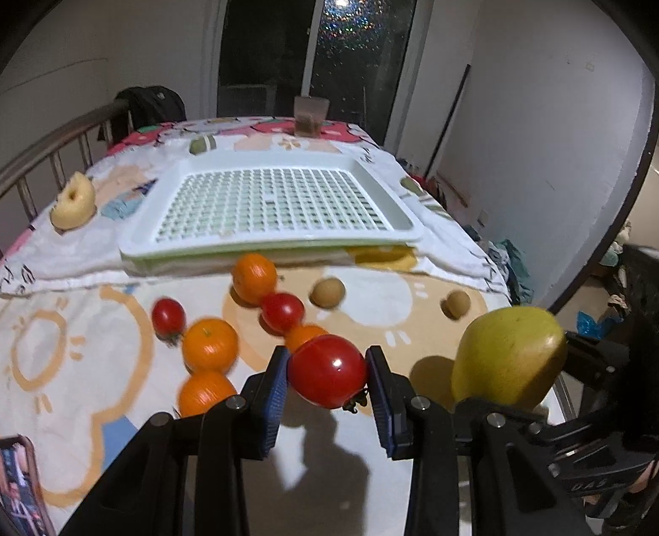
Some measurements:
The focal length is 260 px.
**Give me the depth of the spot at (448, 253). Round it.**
about 31 cm

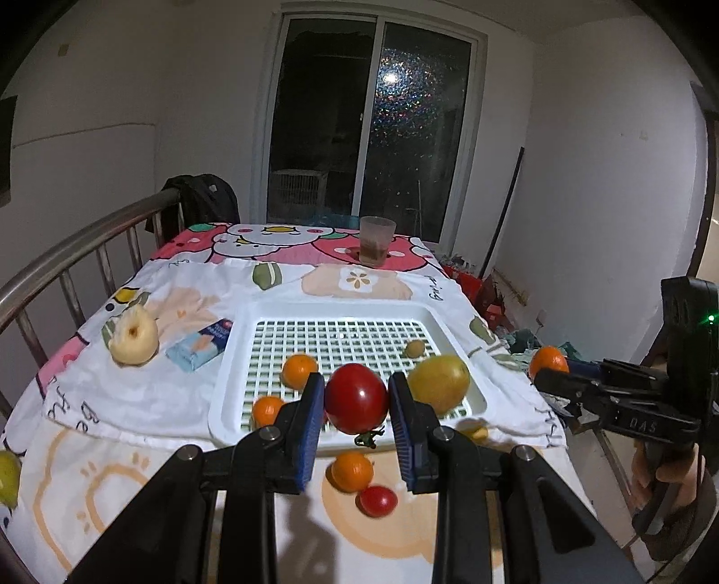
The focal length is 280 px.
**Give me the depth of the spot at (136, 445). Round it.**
about 20 cm

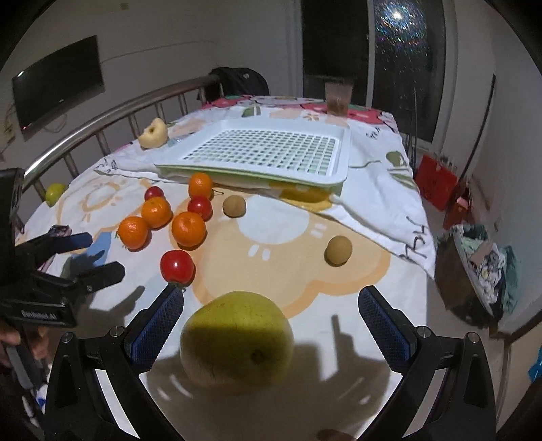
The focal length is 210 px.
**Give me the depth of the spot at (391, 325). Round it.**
about 7 cm

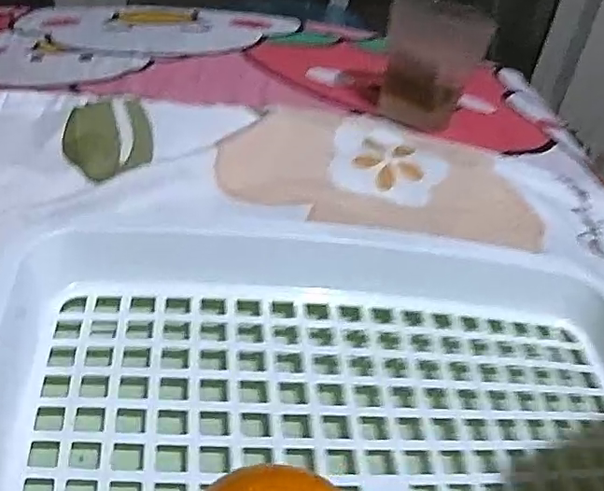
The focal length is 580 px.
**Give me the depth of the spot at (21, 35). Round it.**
about 58 cm

